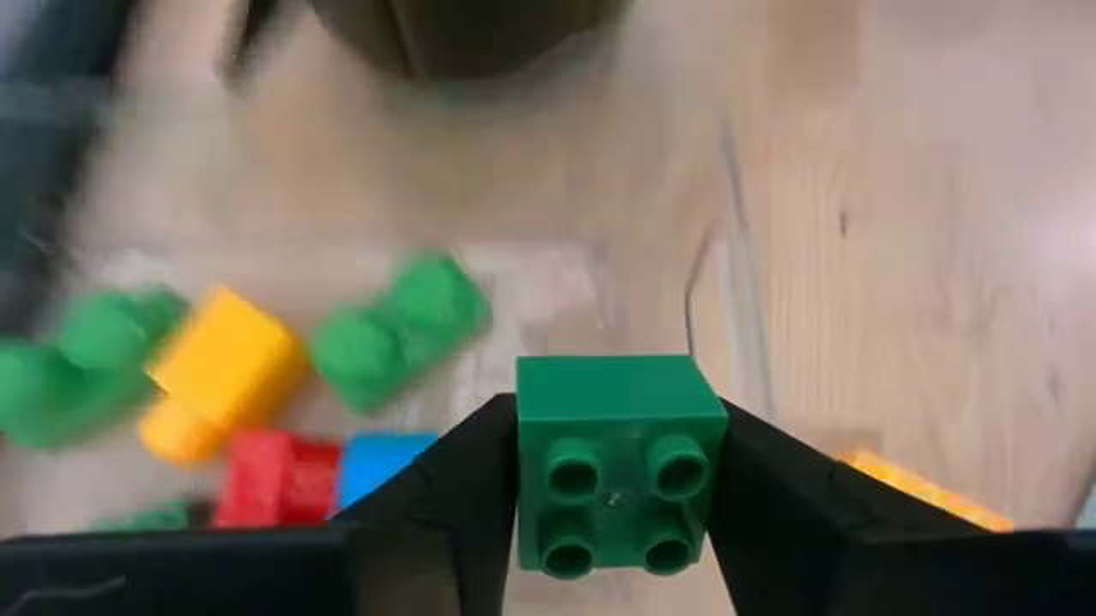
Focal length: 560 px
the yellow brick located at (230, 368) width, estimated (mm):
41
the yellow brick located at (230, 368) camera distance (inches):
7
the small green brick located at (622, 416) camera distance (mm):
85
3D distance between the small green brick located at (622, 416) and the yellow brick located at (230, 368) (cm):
15
